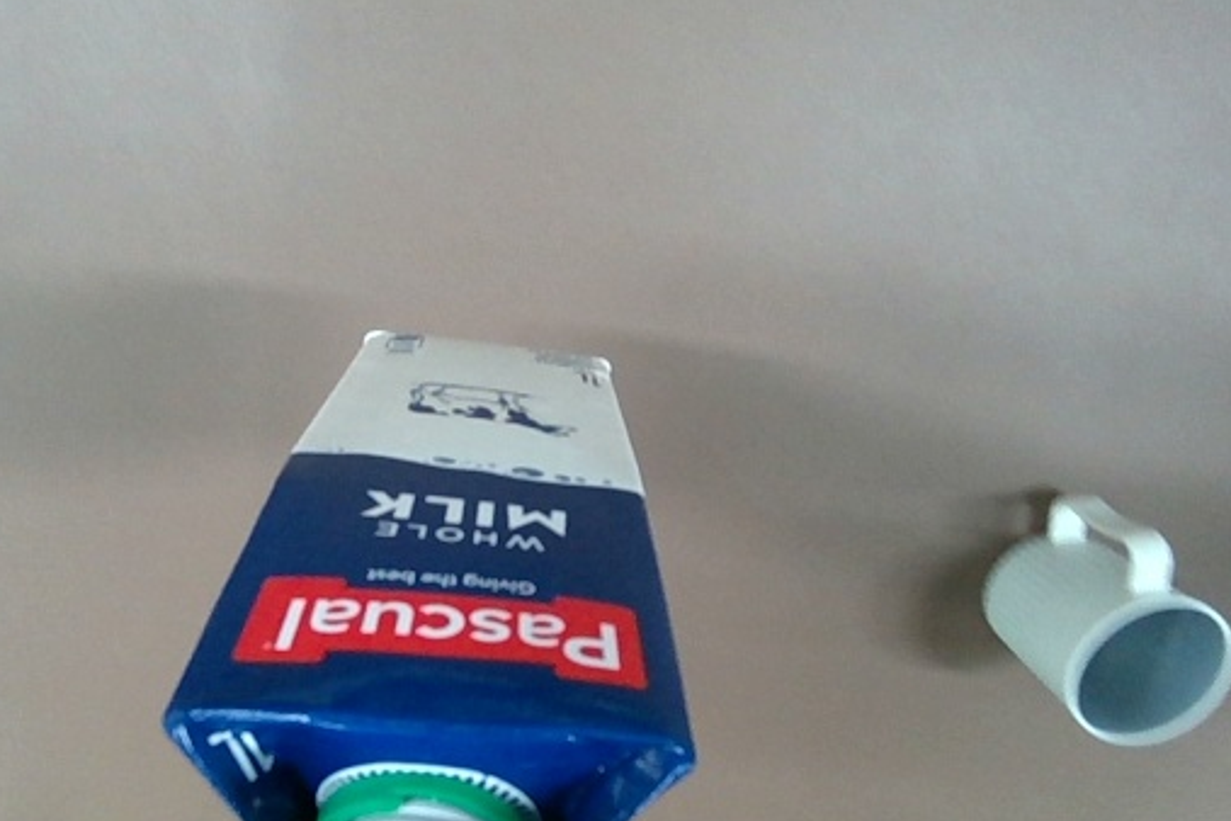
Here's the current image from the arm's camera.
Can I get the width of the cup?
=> 0.080 metres
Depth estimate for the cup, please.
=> 0.523 metres
